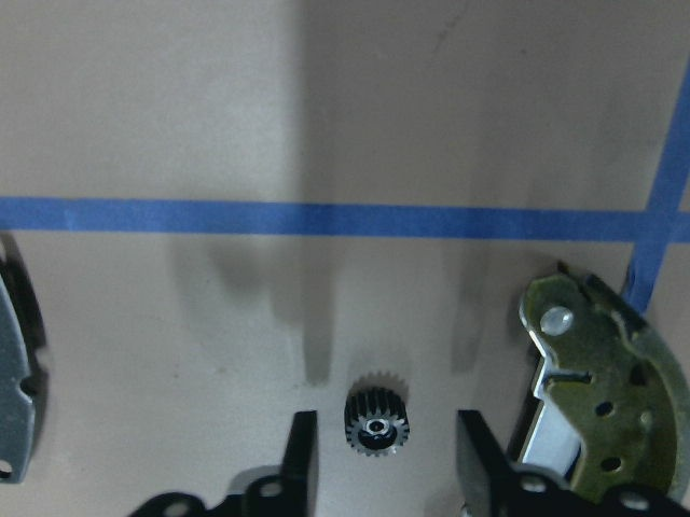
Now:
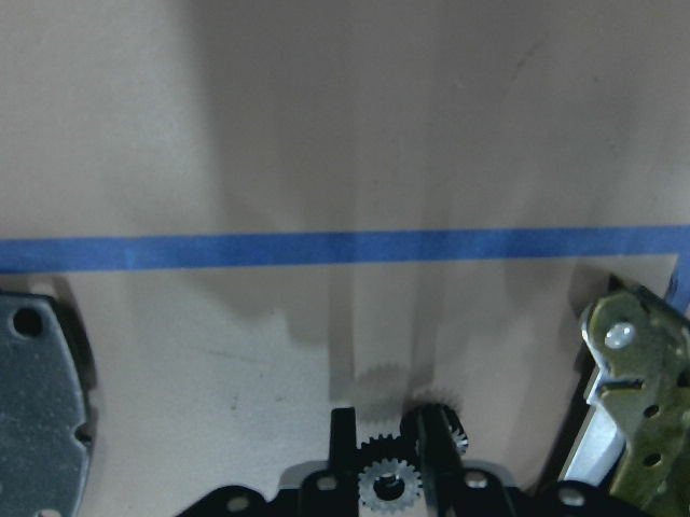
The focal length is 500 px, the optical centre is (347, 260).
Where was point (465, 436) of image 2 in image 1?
[405, 422]
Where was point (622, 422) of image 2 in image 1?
[573, 419]
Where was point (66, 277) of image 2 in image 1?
[12, 235]
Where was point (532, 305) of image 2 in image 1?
[475, 289]
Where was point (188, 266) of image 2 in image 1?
[124, 230]
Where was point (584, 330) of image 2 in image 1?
[522, 314]
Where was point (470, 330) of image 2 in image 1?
[411, 311]
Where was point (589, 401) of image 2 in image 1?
[536, 394]
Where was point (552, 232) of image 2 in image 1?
[491, 212]
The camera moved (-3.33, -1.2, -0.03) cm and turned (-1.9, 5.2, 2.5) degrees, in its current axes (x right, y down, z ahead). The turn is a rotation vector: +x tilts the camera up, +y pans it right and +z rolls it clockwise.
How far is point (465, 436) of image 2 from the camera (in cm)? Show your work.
Match in image 1: (405, 422)
Lens distortion: small
Corrected for the turn = (405, 422) rotated by (1.9, -5.2, -2.5) degrees = (366, 401)
Parallax in x = 366 - 465 = -99 px
Pixels from centre = 366 - 347 = 19 px
Depth = (focal length * move right - pixels from centre * move ahead) / parallax = (500 * (-3.33) - 19 * (-0.03)) / (-99) = (-1665 - (-0.57)) / (-99) = -1664.43 / (-99) = 16.8 cm
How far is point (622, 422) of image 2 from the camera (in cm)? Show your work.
Match in image 1: (573, 419)
Lens distortion: small
Corrected for the turn = (573, 419) rotated by (1.9, -5.2, -2.5) degrees = (525, 387)
Parallax in x = 525 - 622 = -97 px
Pixels from centre = 525 - 347 = 178 px
Depth = (focal length * move right - pixels from centre * move ahead) / parallax = (500 * (-3.33) - 178 * (-0.03)) / (-97) = (-1665 - (-5.34)) / (-97) = -1659.66 / (-97) = 17.1 cm
